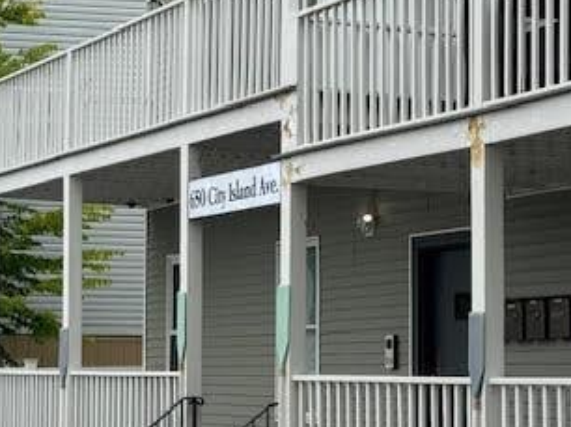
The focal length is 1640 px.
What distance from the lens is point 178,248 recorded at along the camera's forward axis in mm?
19448

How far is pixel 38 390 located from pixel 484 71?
26.2 feet

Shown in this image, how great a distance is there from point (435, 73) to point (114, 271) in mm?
20081

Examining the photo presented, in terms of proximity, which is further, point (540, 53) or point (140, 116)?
point (140, 116)

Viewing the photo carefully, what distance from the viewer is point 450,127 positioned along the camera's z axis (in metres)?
10.7

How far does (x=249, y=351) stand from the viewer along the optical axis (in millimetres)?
17947

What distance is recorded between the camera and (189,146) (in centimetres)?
1407

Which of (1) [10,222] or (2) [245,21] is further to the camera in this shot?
(1) [10,222]

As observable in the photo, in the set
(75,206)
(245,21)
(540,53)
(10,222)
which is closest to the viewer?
(540,53)

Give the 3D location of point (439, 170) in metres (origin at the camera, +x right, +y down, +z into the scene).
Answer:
(1.15, -0.32, 12.24)

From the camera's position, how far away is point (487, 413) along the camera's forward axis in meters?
10.3

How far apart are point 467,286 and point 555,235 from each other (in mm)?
1222

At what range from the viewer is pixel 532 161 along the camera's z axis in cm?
1157

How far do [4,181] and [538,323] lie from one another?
281 inches

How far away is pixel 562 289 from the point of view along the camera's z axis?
13.3m

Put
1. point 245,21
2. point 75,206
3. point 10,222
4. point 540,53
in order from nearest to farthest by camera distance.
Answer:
point 540,53
point 245,21
point 75,206
point 10,222

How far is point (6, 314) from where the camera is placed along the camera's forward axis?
24297 millimetres

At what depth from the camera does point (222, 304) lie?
1861cm

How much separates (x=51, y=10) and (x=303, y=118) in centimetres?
1823

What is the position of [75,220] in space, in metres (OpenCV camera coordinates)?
(-2.10, 0.07, 16.27)

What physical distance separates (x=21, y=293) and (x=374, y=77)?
560 inches

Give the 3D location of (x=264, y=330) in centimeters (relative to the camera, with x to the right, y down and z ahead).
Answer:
(-23, 127, 1768)
